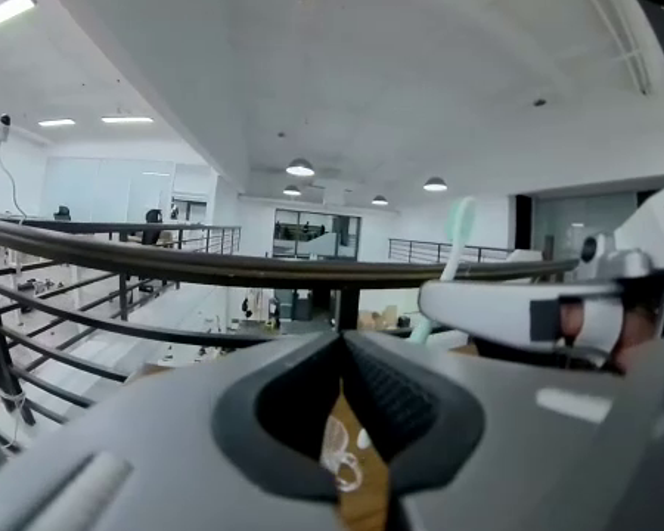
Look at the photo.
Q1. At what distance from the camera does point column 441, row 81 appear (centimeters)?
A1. 244.6

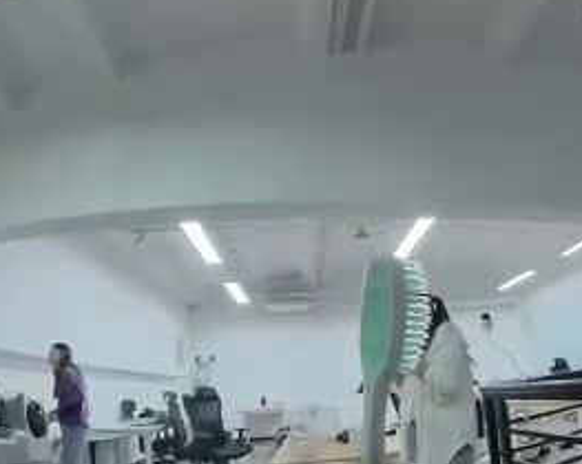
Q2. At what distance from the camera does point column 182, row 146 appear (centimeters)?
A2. 212.6

